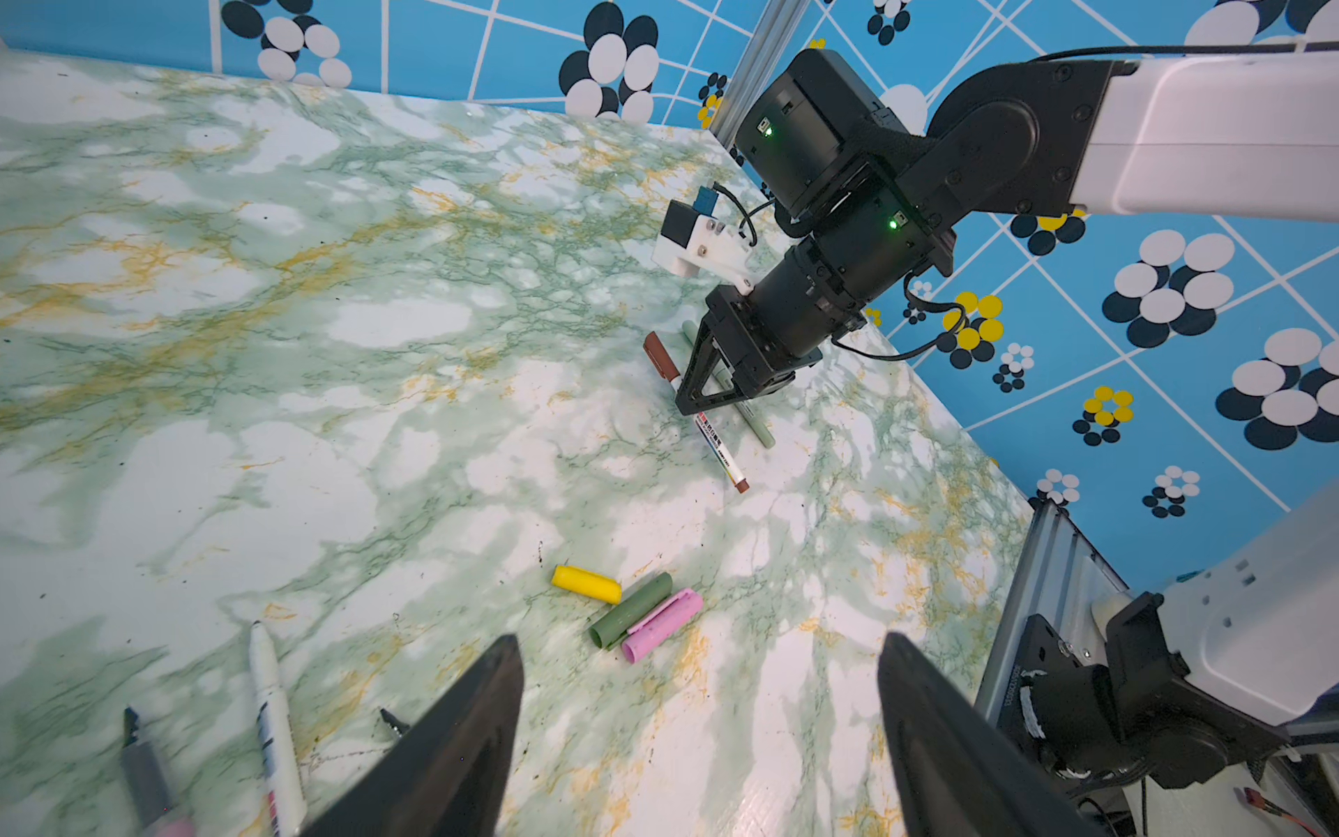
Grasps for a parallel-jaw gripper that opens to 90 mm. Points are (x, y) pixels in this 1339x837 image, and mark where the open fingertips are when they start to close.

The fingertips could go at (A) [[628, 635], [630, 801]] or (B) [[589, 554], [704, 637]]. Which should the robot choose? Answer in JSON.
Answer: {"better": "B", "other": "finger_hits_object"}

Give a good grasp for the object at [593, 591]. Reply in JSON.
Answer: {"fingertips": [[626, 567], [626, 689]]}

